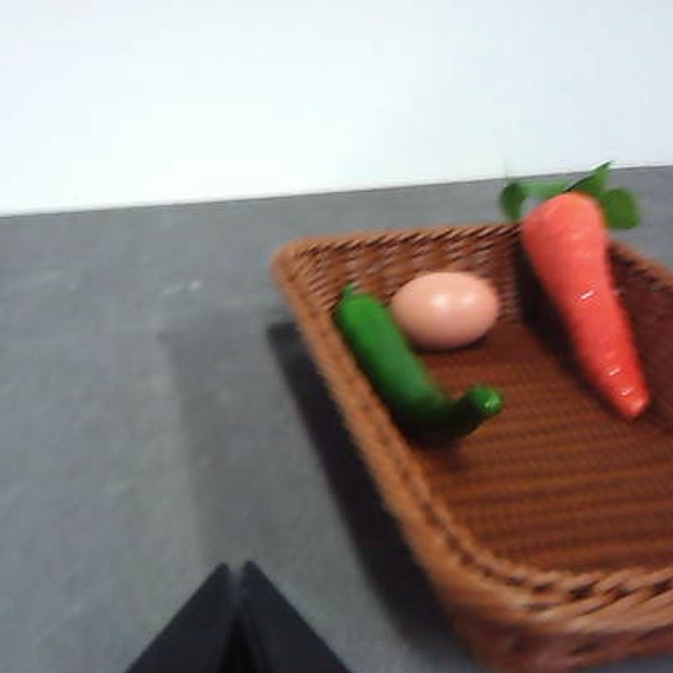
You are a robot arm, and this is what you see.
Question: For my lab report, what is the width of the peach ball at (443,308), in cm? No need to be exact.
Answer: 6 centimeters

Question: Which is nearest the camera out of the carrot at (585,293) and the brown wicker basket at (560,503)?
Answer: The brown wicker basket

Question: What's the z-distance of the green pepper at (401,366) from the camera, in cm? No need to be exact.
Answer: 37 centimeters

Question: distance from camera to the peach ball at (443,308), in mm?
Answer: 410 millimeters

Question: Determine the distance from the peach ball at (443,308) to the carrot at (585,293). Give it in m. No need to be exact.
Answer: 0.07 meters

